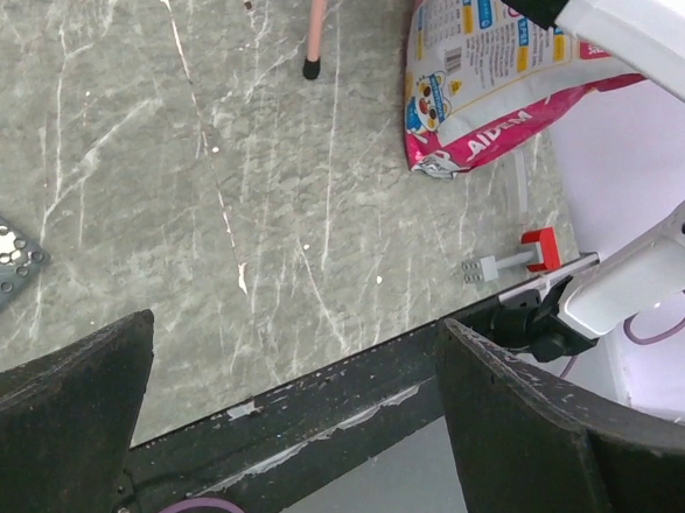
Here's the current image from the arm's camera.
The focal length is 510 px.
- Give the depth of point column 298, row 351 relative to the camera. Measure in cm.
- 54.3 cm
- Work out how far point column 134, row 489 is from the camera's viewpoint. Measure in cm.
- 43.3 cm
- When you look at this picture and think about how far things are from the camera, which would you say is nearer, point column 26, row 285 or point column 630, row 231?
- point column 26, row 285
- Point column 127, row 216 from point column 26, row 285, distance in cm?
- 10.4 cm
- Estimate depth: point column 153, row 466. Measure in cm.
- 44.3 cm
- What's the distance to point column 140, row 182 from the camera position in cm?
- 46.9 cm
